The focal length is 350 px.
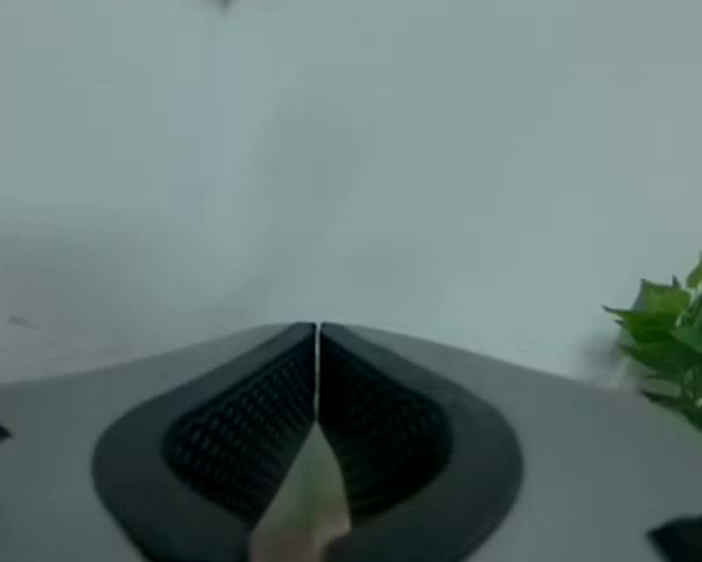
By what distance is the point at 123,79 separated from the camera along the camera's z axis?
439mm

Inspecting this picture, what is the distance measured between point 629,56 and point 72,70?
78.9cm

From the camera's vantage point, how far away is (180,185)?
59.4 centimetres

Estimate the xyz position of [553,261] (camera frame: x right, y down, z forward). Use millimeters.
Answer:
(254, -12, 420)

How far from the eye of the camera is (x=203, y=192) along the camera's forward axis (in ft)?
2.109

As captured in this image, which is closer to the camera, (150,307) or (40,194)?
(40,194)

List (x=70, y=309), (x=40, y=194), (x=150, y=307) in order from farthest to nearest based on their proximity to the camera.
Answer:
(x=150, y=307) → (x=70, y=309) → (x=40, y=194)

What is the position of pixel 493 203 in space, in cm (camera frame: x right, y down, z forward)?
(18.7, -9.2, 43.5)

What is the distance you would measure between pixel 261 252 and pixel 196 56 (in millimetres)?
417

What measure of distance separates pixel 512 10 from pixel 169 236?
67.2cm

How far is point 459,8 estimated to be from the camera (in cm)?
37.5

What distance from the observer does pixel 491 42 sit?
0.373 metres

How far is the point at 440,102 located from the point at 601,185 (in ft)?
0.772

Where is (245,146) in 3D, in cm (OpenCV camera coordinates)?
(-20.3, -24.7, 60.5)

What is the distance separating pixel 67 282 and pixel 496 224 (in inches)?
24.48

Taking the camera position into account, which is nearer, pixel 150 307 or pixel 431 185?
pixel 431 185

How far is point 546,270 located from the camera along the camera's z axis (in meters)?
0.426

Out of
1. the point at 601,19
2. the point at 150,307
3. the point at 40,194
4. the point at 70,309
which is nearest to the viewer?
the point at 601,19

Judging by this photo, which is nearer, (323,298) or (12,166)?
(12,166)

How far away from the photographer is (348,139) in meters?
0.505

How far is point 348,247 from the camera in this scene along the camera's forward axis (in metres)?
0.550

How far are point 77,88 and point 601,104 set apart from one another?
2.444ft

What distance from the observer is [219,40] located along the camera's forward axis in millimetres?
581
